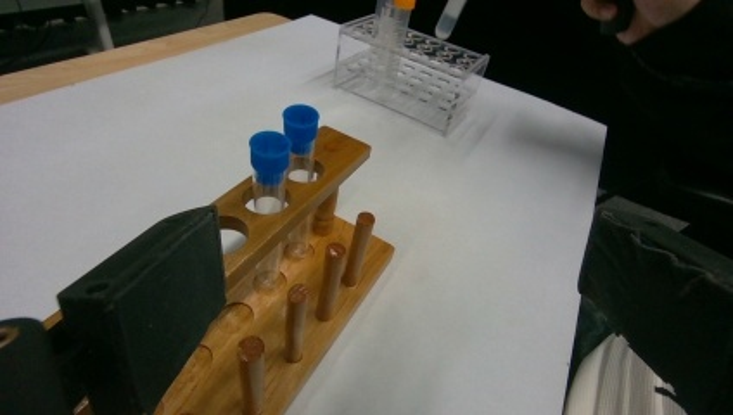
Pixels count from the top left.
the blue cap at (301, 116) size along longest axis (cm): 2.3
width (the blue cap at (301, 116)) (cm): 1.4
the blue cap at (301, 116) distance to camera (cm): 17.2
